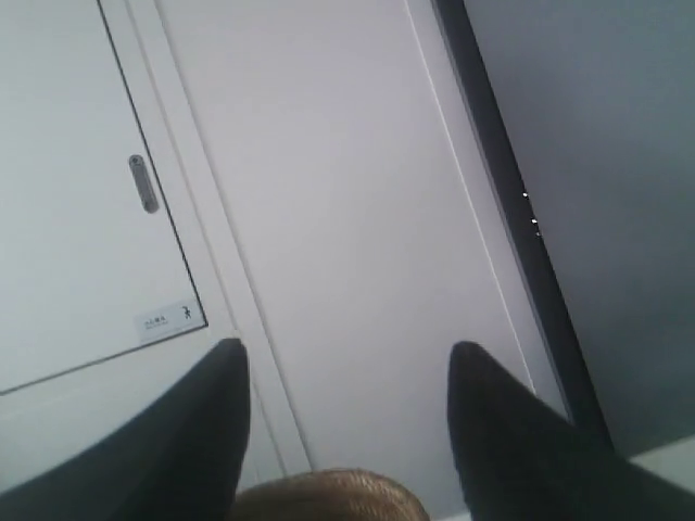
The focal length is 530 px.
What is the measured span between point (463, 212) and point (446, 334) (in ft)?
0.981

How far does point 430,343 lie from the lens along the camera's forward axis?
128.5 cm

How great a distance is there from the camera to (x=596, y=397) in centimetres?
122.3

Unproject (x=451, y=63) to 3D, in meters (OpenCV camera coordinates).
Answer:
(0.252, -0.417, 1.287)

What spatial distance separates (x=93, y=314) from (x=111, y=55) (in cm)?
63.8

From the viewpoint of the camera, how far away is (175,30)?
1333 mm

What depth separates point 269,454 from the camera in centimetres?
129.6

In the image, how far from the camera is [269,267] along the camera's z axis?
51.36 inches

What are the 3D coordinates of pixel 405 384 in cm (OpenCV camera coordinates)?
(14.3, 35.4, 128.6)

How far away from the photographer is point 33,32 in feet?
4.362

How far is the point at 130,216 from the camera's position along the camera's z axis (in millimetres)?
1321

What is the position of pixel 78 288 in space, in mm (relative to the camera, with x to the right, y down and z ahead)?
(-656, 125, 1324)

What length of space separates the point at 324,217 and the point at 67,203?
631mm

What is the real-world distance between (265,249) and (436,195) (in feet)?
1.430

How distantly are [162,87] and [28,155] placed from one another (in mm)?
371

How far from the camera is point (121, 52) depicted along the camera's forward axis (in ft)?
4.359

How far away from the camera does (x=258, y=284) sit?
4.281 feet

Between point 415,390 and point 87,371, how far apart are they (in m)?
0.799
